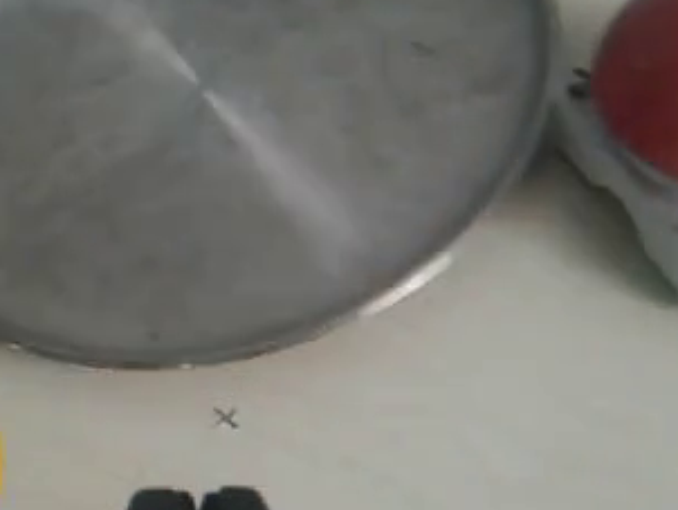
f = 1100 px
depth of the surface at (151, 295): 0.370 metres
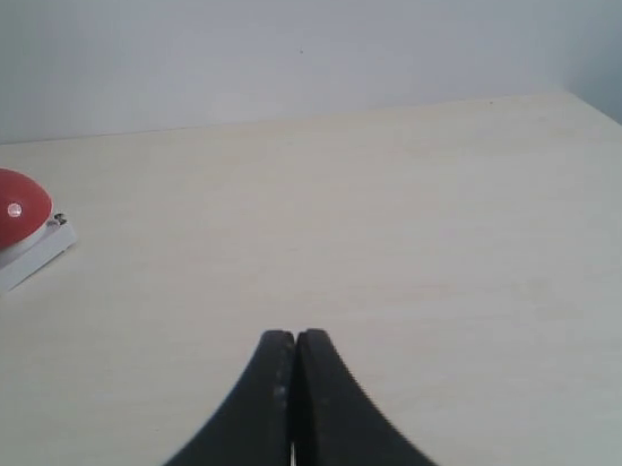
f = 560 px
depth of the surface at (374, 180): 0.551 metres
